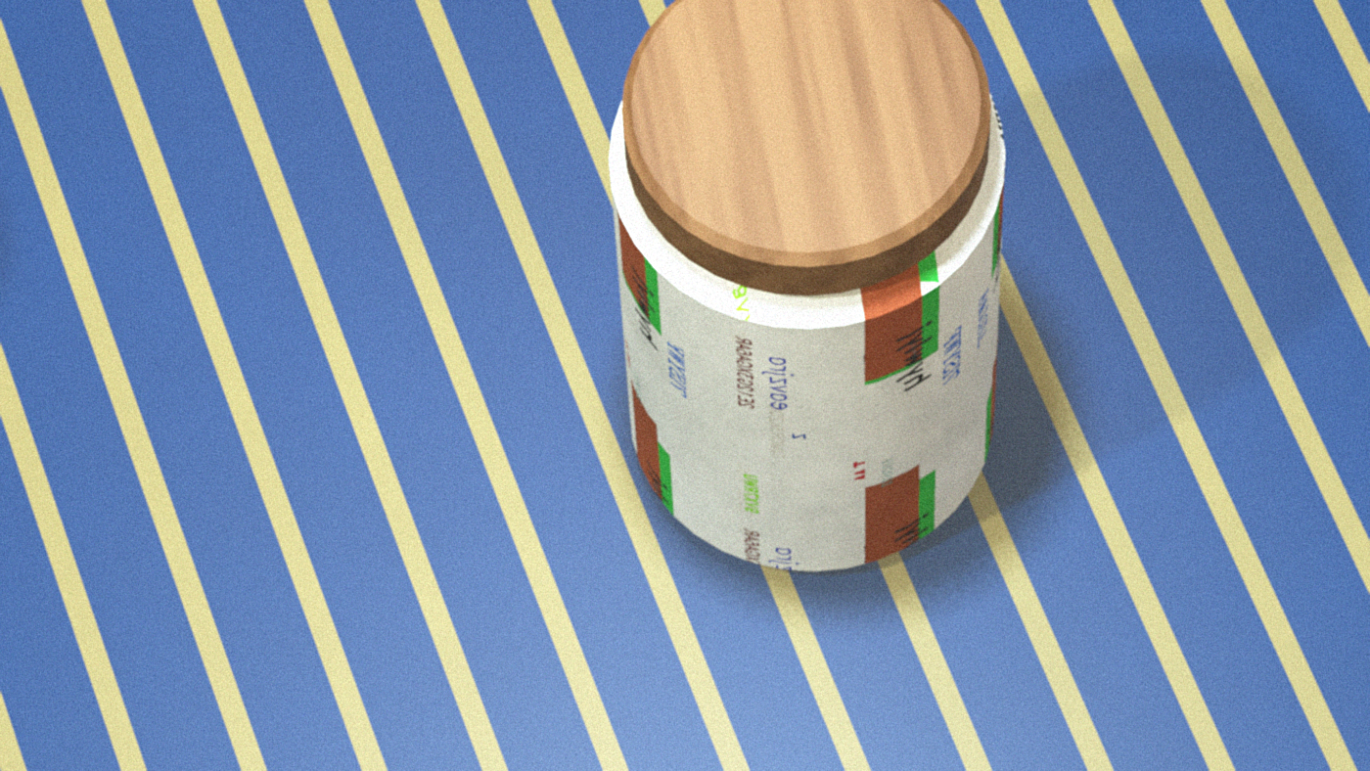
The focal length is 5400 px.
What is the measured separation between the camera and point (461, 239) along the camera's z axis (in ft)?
3.835

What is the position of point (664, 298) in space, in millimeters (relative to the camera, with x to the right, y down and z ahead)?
(-4, -17, 1046)

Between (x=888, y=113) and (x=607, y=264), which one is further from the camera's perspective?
(x=607, y=264)

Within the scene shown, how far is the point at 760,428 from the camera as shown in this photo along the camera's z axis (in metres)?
1.069

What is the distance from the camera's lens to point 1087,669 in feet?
3.655

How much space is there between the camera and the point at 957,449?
110.3 cm

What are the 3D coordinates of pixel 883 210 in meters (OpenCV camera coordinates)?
(0.037, -0.033, 1.020)

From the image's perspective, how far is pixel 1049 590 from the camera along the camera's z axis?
44.22 inches

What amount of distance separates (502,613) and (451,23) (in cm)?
14.7

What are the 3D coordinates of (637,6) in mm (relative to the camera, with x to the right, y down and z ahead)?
(-11, -84, 1197)

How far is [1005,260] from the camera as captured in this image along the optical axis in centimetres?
116.2

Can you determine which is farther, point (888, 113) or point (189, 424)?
point (189, 424)

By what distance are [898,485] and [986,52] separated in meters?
0.133

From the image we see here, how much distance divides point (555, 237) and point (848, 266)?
0.529ft

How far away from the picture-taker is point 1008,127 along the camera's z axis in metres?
1.178

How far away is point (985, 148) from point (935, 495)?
10.5 centimetres

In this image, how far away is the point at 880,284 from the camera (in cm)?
103.1

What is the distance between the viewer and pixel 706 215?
1.021m

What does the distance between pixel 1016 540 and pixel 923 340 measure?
0.303 feet

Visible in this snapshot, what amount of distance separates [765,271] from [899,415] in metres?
0.063
